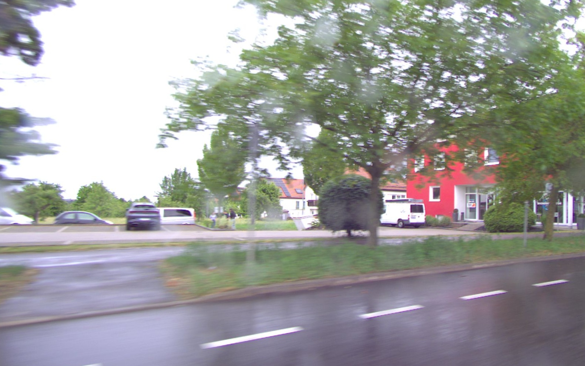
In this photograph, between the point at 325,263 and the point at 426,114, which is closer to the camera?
the point at 325,263

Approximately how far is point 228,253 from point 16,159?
4.15m

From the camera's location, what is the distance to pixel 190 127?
7.78m

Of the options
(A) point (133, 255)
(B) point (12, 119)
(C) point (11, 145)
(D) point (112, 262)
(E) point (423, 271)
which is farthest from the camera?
(A) point (133, 255)

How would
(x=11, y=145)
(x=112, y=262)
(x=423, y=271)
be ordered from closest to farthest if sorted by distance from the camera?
(x=11, y=145) → (x=423, y=271) → (x=112, y=262)

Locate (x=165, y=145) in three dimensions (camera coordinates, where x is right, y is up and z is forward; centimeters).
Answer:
(-256, 72, 757)

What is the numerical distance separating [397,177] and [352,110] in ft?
12.2

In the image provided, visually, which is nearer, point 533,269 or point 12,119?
point 12,119

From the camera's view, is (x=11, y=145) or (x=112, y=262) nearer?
(x=11, y=145)

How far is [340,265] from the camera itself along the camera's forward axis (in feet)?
22.4

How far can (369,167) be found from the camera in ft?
29.5

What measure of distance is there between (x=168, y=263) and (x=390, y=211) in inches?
1003

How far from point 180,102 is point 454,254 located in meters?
6.62

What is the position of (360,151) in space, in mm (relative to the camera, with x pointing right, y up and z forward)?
(1493, 647, 7863)

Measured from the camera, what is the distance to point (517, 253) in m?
9.08

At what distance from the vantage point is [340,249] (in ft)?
25.3

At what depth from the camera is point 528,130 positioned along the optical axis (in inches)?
391

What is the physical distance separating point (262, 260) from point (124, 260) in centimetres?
310

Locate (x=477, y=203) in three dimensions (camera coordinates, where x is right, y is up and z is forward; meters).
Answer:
(15.86, -1.72, 30.40)

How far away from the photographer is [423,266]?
24.0 ft

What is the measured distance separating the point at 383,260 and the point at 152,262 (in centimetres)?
484

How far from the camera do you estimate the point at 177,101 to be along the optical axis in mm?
8159

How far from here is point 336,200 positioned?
1392 centimetres
